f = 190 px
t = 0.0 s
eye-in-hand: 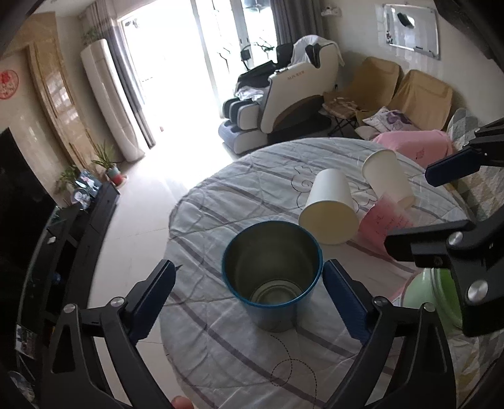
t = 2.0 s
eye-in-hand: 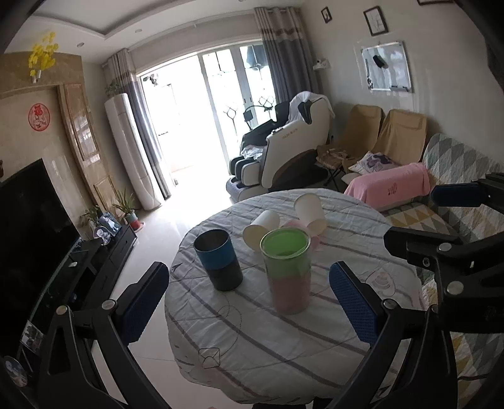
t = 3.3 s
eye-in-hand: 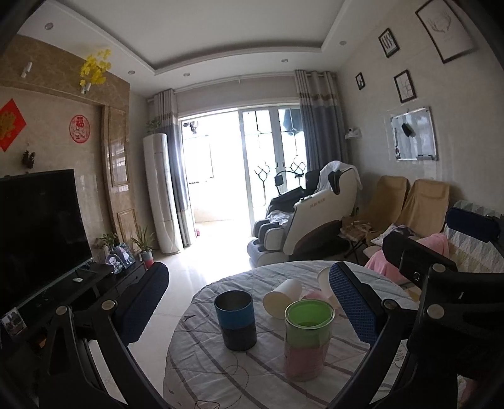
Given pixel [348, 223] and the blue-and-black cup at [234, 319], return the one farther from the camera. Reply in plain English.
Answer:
Pixel [348, 223] sits farther back.
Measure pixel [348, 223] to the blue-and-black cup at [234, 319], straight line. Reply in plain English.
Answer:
Roughly 75.3 inches.
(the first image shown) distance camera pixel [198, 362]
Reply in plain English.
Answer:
Roughly 6.0 inches.
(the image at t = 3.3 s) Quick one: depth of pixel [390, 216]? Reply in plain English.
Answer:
Approximately 59.4 inches.
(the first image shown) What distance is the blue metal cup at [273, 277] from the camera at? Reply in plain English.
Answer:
It's 7.1 inches away.
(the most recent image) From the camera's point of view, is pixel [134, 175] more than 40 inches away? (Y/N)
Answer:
Y
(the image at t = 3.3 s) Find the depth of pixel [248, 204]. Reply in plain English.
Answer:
Maybe 118.5 inches.
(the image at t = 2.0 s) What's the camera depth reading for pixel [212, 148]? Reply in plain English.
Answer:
Approximately 120.7 inches.
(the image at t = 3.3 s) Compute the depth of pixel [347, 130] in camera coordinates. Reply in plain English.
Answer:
96.2 inches or so.
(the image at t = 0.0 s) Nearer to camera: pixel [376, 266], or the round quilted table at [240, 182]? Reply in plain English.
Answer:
That's pixel [376, 266].
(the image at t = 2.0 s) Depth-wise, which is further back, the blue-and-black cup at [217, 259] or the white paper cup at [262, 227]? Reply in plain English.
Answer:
I think the white paper cup.
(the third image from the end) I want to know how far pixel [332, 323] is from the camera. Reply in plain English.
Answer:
The camera is 6.4 inches from pixel [332, 323].
